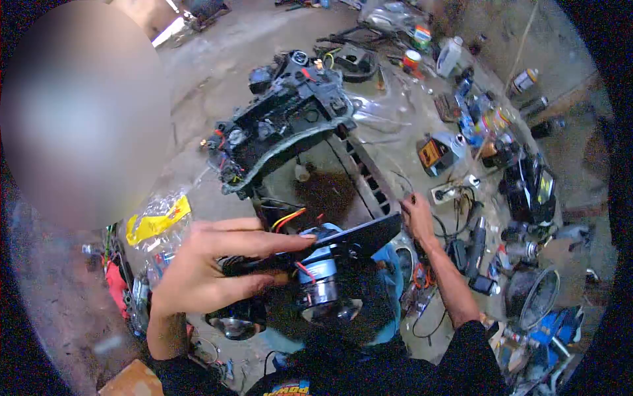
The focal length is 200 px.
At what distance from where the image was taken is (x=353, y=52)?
638 millimetres

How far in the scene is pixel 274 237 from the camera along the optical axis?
0.160 meters

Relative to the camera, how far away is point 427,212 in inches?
21.30

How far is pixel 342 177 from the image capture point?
1.256 feet

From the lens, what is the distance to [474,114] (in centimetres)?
59.2

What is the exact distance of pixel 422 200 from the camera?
556 mm

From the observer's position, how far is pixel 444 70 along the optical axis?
26.43 inches

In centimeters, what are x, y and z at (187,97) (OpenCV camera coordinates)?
(-69.0, -54.1, 81.6)

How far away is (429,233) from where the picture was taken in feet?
1.654

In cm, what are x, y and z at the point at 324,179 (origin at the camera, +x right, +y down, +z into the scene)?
(1.4, -3.6, 38.4)

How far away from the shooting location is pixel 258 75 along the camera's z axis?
2.421 ft

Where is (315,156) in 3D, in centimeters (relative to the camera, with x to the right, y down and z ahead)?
(-0.2, -8.5, 39.7)
